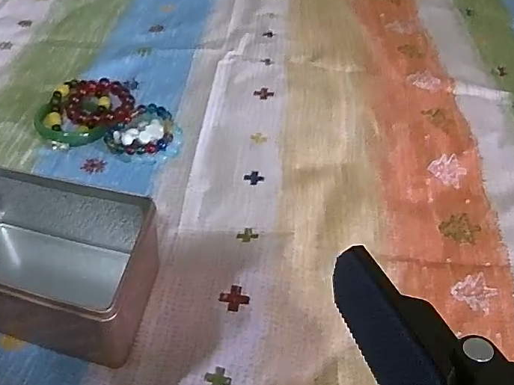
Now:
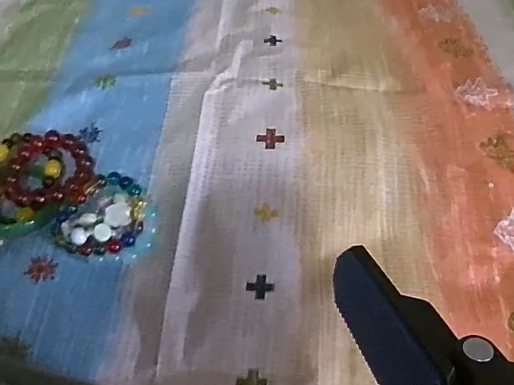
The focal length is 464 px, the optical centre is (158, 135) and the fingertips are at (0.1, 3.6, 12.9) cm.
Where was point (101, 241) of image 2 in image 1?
[142, 144]
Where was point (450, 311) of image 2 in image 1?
[394, 215]
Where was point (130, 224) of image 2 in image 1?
[163, 137]
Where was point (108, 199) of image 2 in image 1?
[146, 122]
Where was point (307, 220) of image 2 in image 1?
[287, 144]
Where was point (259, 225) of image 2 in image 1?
[254, 145]
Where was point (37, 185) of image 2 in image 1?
[92, 111]
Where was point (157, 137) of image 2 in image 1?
[182, 88]
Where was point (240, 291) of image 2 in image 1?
[239, 181]
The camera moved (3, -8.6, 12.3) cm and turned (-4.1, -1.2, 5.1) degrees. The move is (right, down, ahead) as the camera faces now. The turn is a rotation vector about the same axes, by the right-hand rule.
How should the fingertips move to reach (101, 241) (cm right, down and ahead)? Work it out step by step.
Same point in image 1: (142, 144)
Lens distortion: small
Corrected for the turn = (142, 144) rotated by (4.1, 1.2, -5.1) degrees = (151, 112)
Shift in y = 112 − 241 = -129 px
Pixels from centre = 112 − 135 = -23 px
Depth = (focal length × move down − pixels from centre × move ahead) ÷ shift = (464 × (-8.6) − (-23) × 12.3) ÷ (-129) = (-3990.4 − (-282.9)) ÷ (-129) = -3707.5 ÷ (-129) = 28.7 cm
Right of the camera ≈ -3.6 cm
Down from the camera ≈ 6.8 cm
Offset = (right, down, depth) − fingertips = (-3.6, 6.8, 28.7) − (0.1, 3.6, 12.9) = (-3.7, 3.2, 15.8) cm
Would the fingertips close on that exact spot? no
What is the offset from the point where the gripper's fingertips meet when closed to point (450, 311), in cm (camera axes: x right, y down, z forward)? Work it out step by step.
Same point in image 1: (394, 215)
Lens distortion: too large to triangulate
Depth by eye ≈ 22.5 cm
Right of the camera ≈ 17.7 cm
Down from the camera ≈ 10.7 cm
Offset = (right, down, depth) − fingertips = (17.7, 10.7, 22.5) − (0.1, 3.6, 12.9) = (17.6, 7.1, 9.6) cm
Would the fingertips close on that exact spot? no
